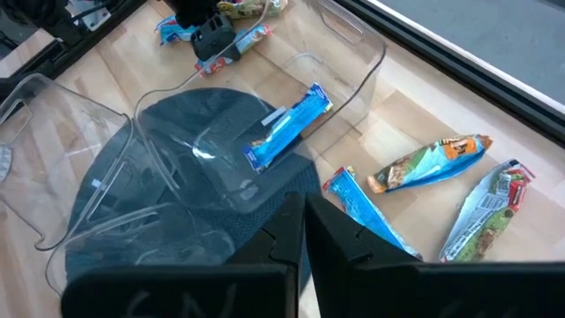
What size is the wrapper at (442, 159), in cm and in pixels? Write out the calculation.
Real size ≈ 12.9 cm
Endpoints: (373, 191), (489, 138)
Size in the image = √((489 − 373)² + (191 − 138)²) = 128 px
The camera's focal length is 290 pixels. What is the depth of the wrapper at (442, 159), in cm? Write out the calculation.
Depth = focal length × real size ÷ size in the image = 290 × 12.9 ÷ 128 = 29.2 cm
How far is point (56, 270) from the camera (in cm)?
41.0
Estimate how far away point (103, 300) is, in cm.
3.4
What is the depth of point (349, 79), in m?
0.391
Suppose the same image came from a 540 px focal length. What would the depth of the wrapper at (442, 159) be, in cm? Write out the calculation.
Depth = focal length × real size ÷ size in the image = 540 × 12.9 ÷ 128 = 54.4 cm
